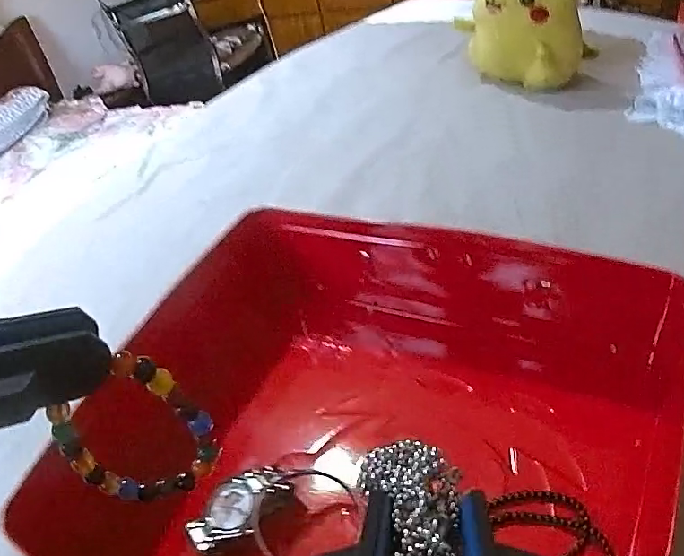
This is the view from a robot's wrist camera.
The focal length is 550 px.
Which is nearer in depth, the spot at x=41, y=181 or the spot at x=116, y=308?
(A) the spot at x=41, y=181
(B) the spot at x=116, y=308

B

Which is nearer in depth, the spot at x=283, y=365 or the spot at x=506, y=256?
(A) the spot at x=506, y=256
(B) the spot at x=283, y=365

A

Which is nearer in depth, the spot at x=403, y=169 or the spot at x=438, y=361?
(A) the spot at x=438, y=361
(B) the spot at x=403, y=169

A

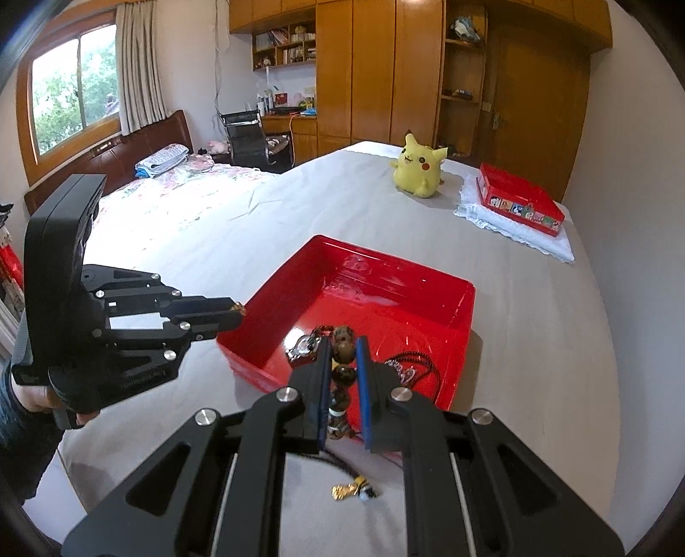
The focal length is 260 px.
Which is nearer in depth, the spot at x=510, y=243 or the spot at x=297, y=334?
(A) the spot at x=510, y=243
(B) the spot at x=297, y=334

B

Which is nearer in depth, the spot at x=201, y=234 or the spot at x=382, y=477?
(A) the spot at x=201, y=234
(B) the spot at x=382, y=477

B

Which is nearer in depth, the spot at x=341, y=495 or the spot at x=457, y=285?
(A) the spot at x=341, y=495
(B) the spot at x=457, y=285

A

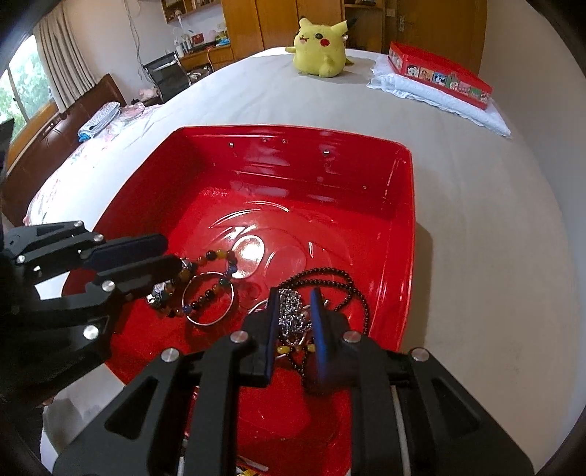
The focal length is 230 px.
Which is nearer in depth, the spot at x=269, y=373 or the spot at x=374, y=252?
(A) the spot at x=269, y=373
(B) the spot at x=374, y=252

A

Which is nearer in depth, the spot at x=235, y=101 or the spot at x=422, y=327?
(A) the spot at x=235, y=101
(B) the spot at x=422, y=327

B

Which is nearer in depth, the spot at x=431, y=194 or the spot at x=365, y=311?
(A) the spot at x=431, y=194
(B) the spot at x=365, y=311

B

